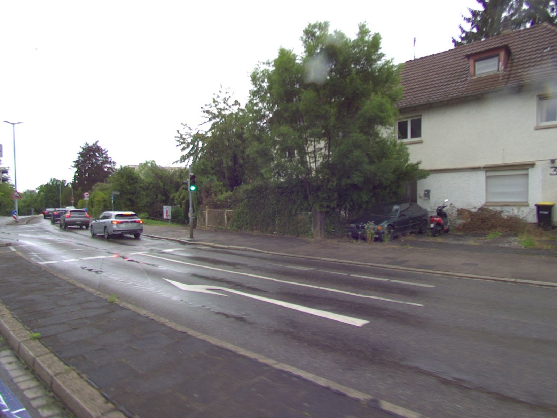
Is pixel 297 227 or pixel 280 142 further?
pixel 297 227

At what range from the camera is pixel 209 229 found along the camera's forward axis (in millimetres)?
21325

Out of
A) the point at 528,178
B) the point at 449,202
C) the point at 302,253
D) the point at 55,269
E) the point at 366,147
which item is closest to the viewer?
the point at 55,269

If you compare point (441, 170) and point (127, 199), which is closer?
point (441, 170)

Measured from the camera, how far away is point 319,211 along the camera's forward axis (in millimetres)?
14530

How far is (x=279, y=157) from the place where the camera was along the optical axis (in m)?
14.9

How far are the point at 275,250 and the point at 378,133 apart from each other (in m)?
5.85

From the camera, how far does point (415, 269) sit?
28.8 ft

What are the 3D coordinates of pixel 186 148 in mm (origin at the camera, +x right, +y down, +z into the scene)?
(-7609, -4872, 28283)

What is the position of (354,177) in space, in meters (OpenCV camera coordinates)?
(2.84, -1.14, 13.08)

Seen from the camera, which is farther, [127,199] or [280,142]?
[127,199]

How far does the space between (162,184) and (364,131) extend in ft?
118

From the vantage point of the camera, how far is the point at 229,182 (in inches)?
1056

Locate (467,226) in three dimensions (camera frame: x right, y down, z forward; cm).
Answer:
(805, 71, 1513)

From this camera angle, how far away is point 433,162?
667 inches

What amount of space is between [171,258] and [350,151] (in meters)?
7.08

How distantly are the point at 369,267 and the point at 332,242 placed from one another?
429 cm

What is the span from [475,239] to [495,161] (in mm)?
4574

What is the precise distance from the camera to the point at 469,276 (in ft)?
26.6

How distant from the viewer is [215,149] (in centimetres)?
2737

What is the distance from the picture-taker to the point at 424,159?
1724 centimetres

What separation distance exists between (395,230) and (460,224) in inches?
205

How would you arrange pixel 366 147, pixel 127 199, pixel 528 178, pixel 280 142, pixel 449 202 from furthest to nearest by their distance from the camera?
pixel 127 199 → pixel 449 202 → pixel 528 178 → pixel 280 142 → pixel 366 147
